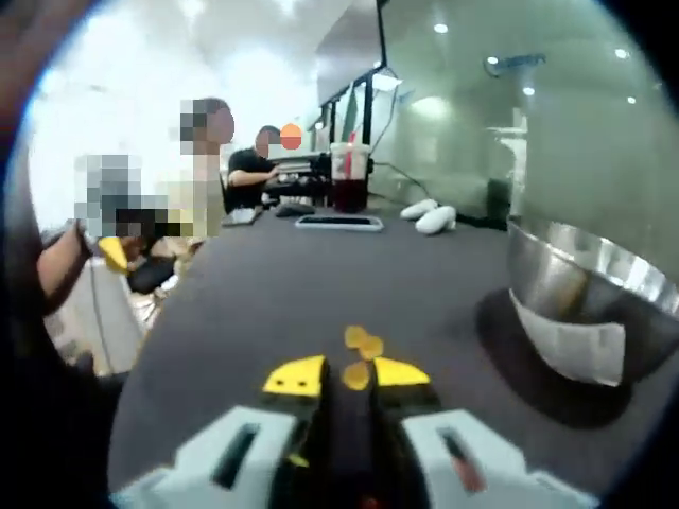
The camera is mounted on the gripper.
### Estimate the camera's range to the spot at pixel <338, 323>. In m, please.
0.164m

### For the spot at pixel <328, 89> and the spot at pixel <249, 85>, which is farther from the camera?
the spot at pixel <249, 85>

### Depth to the spot at pixel <431, 256>, please. In m, please.
0.301m

### From the camera's point of view, is the spot at pixel <375, 358> more than 0.23m away? Write 1 for yes and 0 for no.
0

### How far would I have to move to get from the spot at pixel <338, 323> to the spot at pixel <328, 89> in a straight line, in m?
1.021m

### Do you think the spot at pixel <286, 245> or the spot at pixel <455, 304> is closer to the camera?
the spot at pixel <455, 304>

